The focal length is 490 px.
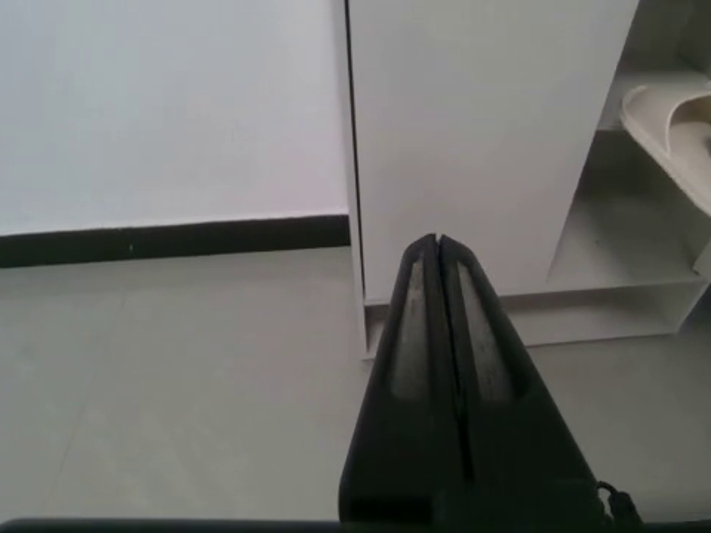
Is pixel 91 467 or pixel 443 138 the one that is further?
pixel 91 467

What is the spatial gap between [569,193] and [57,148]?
620 millimetres

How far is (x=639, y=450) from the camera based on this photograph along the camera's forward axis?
540 millimetres

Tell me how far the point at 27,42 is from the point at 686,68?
0.755 metres

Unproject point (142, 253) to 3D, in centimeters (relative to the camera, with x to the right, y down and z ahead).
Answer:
(-31.5, -1.9, 74.1)

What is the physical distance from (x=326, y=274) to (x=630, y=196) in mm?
449

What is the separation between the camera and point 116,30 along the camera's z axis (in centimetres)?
55.2

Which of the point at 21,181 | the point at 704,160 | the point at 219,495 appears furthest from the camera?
the point at 21,181

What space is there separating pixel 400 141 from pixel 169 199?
16.56 inches

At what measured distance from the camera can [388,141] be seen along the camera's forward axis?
15.66 inches

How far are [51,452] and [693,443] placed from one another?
0.763 metres

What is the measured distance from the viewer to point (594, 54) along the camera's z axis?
14.06 inches

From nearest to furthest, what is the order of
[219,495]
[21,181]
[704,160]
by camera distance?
[704,160] < [219,495] < [21,181]

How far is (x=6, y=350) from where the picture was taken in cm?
66.9

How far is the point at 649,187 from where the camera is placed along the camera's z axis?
0.642 metres

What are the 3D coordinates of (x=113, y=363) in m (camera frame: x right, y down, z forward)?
(-0.314, 0.126, 0.649)

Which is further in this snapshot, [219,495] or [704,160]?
[219,495]

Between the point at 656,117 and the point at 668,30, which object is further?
the point at 668,30

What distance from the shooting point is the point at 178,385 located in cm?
62.4

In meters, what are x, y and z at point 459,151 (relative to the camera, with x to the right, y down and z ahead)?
(0.090, -0.099, 0.410)

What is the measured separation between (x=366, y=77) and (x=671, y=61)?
1.457ft

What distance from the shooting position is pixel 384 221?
0.456m

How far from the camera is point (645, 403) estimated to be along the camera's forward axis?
22.81 inches
